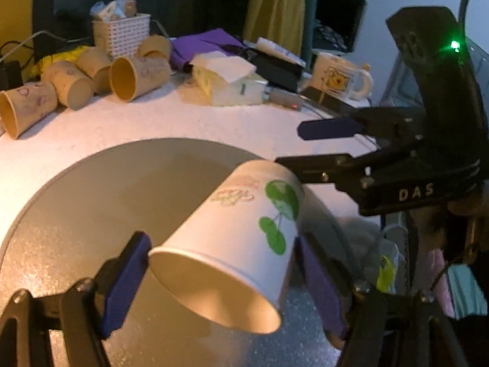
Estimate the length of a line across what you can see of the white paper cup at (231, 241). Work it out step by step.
True size ≈ 5.3 cm
Opposite edges: (175, 231), (292, 252)
Apparent size = √((292 - 175)² + (252 - 231)²) = 119 px
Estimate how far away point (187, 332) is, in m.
0.132
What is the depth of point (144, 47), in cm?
41.2
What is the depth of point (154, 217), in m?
0.198
